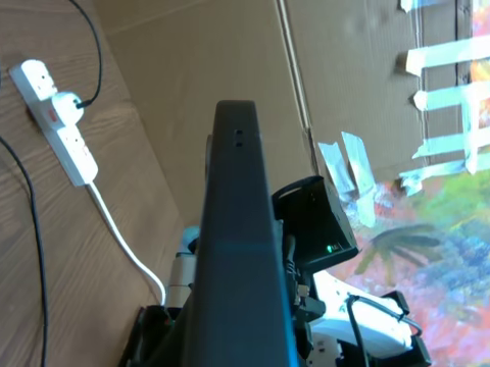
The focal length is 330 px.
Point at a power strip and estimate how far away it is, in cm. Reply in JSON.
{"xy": [51, 103], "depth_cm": 48.4}
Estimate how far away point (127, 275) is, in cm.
65.6
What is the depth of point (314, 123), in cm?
90.7
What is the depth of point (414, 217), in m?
1.031
